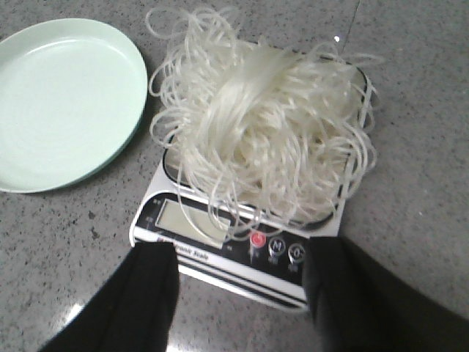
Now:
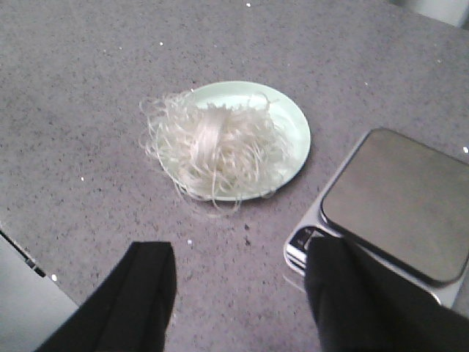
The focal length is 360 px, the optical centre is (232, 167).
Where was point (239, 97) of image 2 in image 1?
[56, 46]
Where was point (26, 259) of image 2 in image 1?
out of view
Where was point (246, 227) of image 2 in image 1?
[91, 215]
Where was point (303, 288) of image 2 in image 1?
hidden
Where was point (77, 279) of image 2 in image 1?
out of view
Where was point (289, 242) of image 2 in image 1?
[136, 222]
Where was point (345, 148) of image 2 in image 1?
hidden
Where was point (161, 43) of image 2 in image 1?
out of view
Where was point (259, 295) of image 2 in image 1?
hidden
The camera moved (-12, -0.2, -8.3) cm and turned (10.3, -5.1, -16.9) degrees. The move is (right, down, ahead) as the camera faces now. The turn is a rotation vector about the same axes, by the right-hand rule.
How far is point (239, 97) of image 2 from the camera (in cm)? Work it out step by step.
Same point in image 1: (56, 46)
Lens distortion: small
Corrected for the turn = (56, 46) rotated by (-10.3, 5.1, 16.9) degrees = (131, 80)
Disparity in x = 131 - 239 = -108 px
Pixels from centre = 131 - 232 = -101 px
Depth = (focal length * move right - pixels from centre * move ahead) / disparity = (360 * (-12) - (-101) * (-8.3)) / (-108) = (-4320 - 838.3) / (-108) = -5158.3 / (-108) = 47.8 cm
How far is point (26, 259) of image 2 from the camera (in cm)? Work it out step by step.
Same point in image 1: out of view, so can't triangulate
Depth by eye: about 38.6 cm
